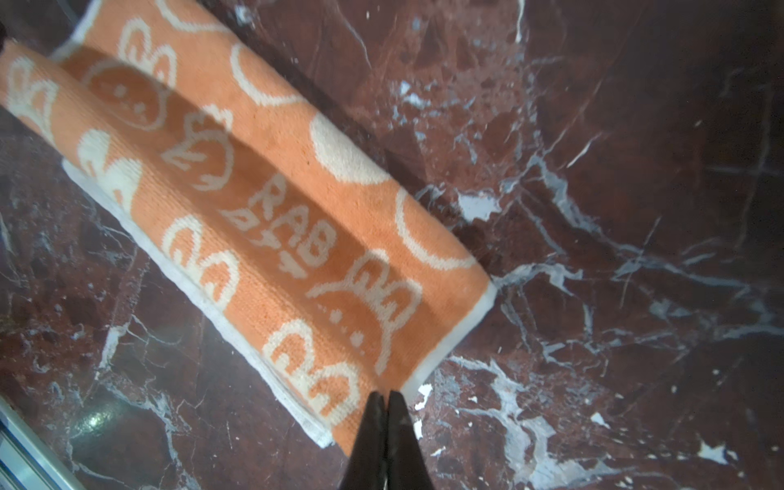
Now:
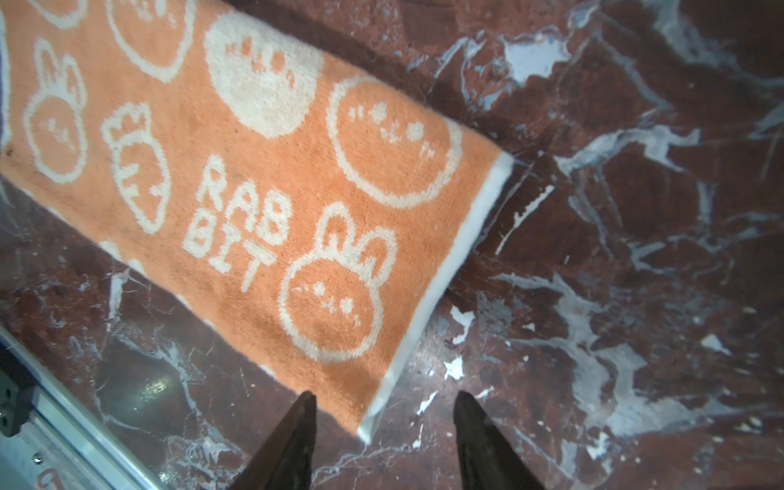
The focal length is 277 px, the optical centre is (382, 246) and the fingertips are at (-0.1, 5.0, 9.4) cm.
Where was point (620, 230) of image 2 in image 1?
[535, 332]
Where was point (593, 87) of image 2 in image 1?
[516, 232]
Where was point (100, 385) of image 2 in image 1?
[76, 433]
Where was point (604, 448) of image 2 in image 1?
out of view
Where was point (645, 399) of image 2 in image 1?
[555, 460]
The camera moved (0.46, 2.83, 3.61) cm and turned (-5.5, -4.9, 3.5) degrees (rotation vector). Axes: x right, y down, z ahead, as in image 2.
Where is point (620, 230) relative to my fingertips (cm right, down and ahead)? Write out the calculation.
Same point in image 1: (535, 332)
Lens distortion: small, but non-square pixels can throw off triangulation
Estimated depth ≈ 10.4 cm
Right of the camera = (x − centre x) × depth / focal length = (620 − 382) × 10.4 / 277 = 8.9 cm
Down from the camera = (y − centre y) × depth / focal length = (230 − 246) × 10.4 / 277 = -0.6 cm
Offset = (right, down, depth) − fingertips = (8.9, -0.6, 10.4) − (-0.1, 5.0, 9.4) = (9.0, -5.6, 1.0) cm
Would the fingertips close on that exact spot? no
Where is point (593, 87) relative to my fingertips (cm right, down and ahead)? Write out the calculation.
Same point in image 1: (516, 232)
Lens distortion: small
With the camera's turn undone = (516, 232) rotated by (5.5, 4.9, -3.5) degrees = (546, 194)
Disparity in y = 194 − 87 = 107 px
Pixels from centre = 194 − 246 = -52 px
Depth = (focal length × move down − pixels from centre × move ahead) / disparity = (277 × 2.83 − (-52) × 3.61) / 107 = (783.91 − (-187.72)) / 107 = 971.63 / 107 = 9.1 cm
Right of the camera ≈ 7.0 cm
Down from the camera ≈ -4.9 cm
Offset = (right, down, depth) − fingertips = (7.0, -4.9, 9.1) − (-0.1, 5.0, 9.4) = (7.1, -9.9, -0.3) cm
Would the fingertips close on that exact spot? no
